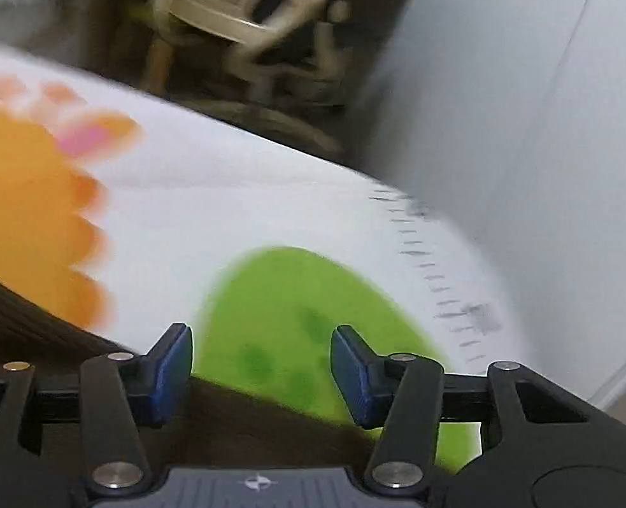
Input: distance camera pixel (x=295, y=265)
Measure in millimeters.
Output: 247 millimeters.
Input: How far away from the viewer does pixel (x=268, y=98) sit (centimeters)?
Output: 123.9 centimeters.
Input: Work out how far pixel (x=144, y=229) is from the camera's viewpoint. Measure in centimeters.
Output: 23.3 centimeters.
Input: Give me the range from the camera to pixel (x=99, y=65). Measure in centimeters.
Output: 130.7 centimeters.
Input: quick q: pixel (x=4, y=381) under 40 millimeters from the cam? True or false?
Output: False.
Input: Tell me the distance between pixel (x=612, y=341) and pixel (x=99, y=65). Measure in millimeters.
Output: 1482 millimeters.
